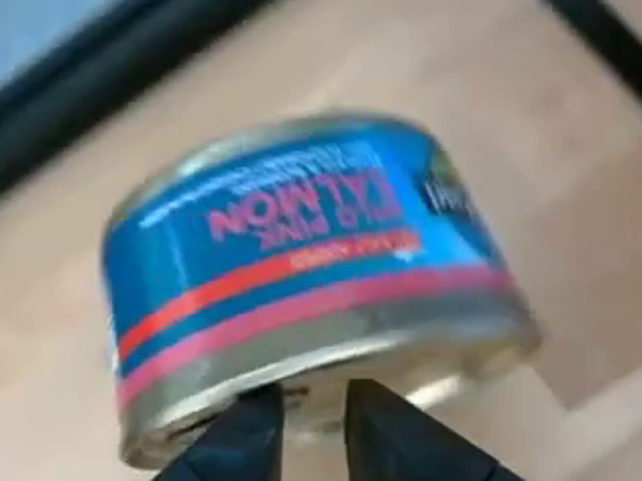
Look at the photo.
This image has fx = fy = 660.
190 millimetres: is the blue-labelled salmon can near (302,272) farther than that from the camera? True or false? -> false
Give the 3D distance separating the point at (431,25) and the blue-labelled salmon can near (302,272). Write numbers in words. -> one hundred eighteen millimetres
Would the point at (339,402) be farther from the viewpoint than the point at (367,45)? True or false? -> false
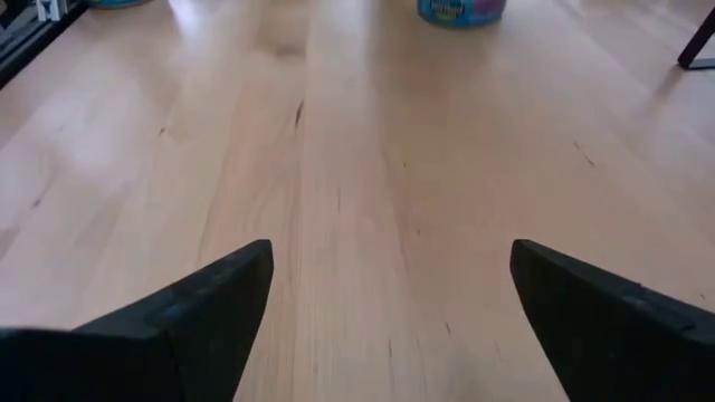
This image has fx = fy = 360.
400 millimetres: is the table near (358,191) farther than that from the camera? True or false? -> false
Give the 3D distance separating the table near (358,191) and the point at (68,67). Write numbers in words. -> two hundred eighty-three millimetres
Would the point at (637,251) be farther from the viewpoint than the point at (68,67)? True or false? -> false
